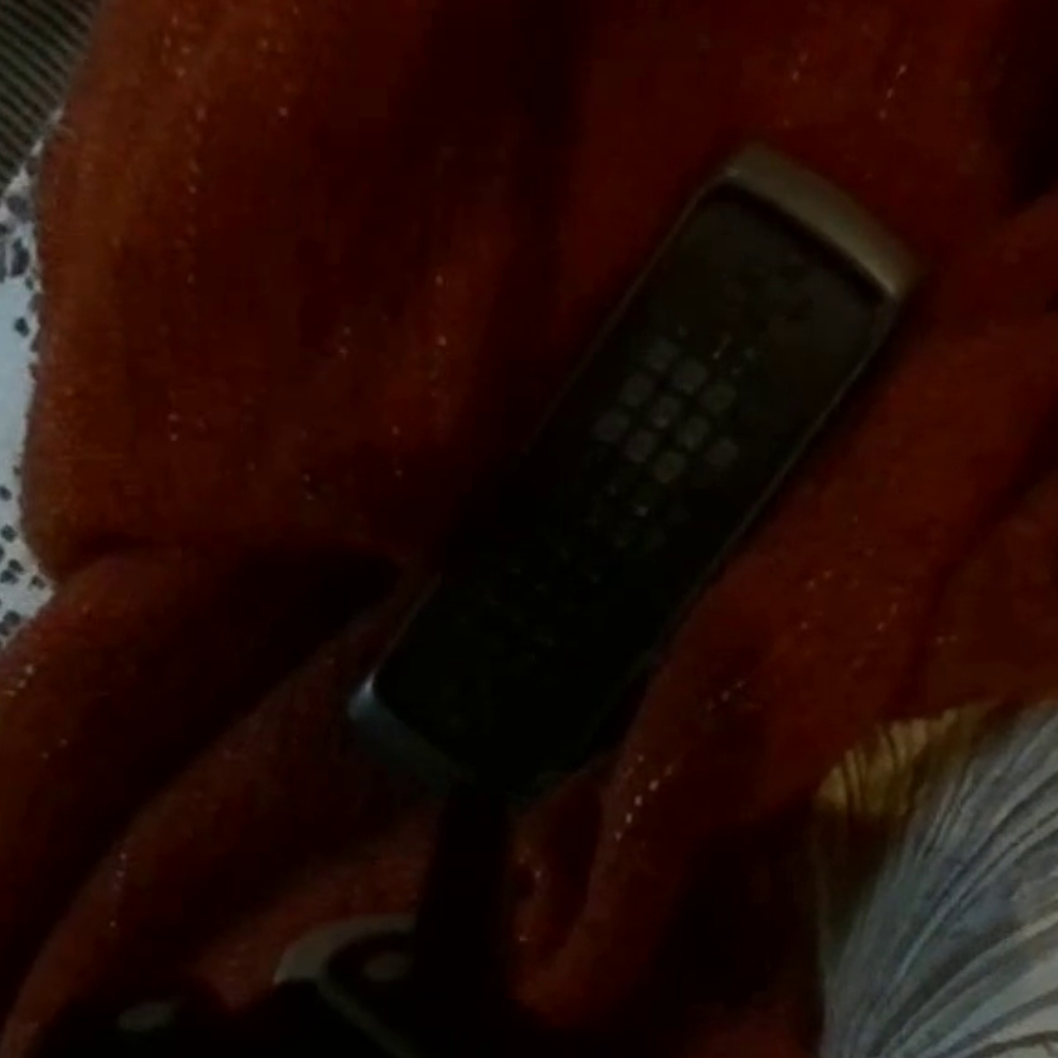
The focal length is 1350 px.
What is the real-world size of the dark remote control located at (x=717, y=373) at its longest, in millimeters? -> around 151 millimeters
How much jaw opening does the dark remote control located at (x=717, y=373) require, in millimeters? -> around 47 millimeters
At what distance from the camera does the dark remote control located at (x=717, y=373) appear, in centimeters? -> around 27.6 centimeters
